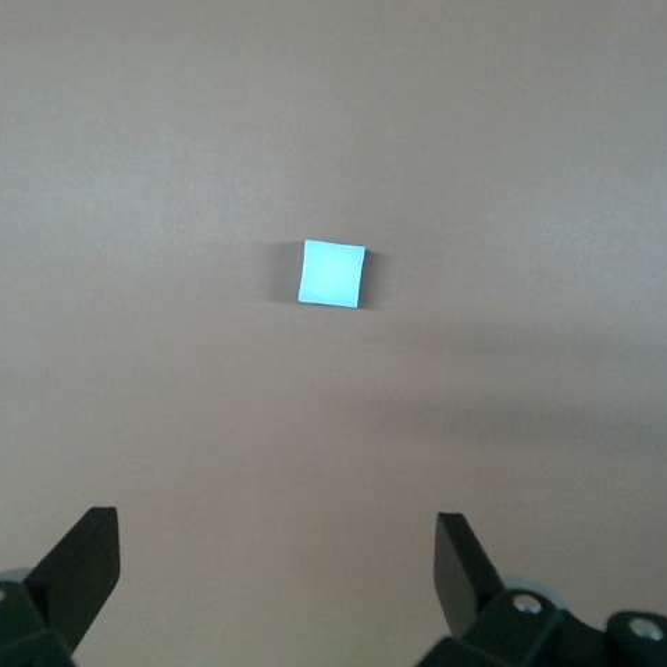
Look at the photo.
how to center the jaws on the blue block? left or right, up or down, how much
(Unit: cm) Right 3.1 centimetres, up 10.3 centimetres.
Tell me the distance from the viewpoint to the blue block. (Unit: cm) About 53.6 centimetres.
